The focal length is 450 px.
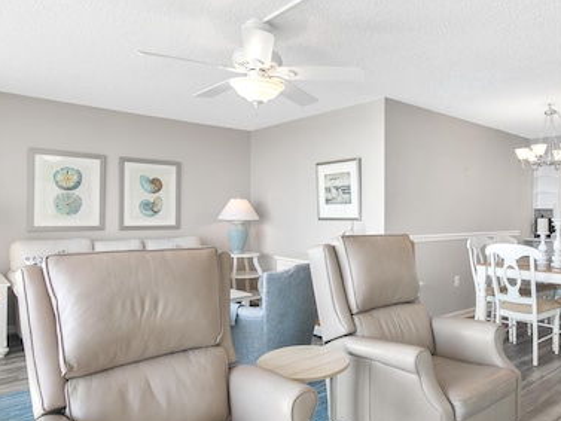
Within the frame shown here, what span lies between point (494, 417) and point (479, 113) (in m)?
3.71

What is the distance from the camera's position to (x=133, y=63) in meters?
3.72

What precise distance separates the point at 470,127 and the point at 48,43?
14.3 ft

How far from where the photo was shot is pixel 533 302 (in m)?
3.48

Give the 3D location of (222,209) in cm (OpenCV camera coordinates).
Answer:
(-72, -2, 613)

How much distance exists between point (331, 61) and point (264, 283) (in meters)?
1.69

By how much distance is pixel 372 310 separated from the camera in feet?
8.24

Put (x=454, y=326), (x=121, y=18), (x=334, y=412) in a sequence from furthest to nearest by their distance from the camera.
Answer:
(x=121, y=18) > (x=454, y=326) > (x=334, y=412)

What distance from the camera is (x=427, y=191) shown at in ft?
15.5

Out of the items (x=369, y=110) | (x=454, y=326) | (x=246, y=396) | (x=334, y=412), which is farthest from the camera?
(x=369, y=110)

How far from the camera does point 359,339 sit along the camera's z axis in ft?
7.38

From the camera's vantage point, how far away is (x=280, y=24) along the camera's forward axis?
2.74m

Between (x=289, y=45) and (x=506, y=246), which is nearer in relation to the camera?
(x=289, y=45)

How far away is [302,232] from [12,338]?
10.1 ft

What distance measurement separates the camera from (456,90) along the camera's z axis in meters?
3.93

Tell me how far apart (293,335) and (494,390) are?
155cm

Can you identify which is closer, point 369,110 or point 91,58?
point 91,58

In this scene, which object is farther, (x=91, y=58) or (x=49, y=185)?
(x=49, y=185)

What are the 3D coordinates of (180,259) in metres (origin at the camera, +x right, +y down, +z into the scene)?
(-0.39, 0.20, 1.93)

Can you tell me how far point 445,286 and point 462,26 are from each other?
3188 millimetres

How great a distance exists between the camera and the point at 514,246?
3.58 meters

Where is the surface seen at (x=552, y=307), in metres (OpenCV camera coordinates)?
(2.43, 0.87, 3.62)

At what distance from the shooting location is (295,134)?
18.3 feet
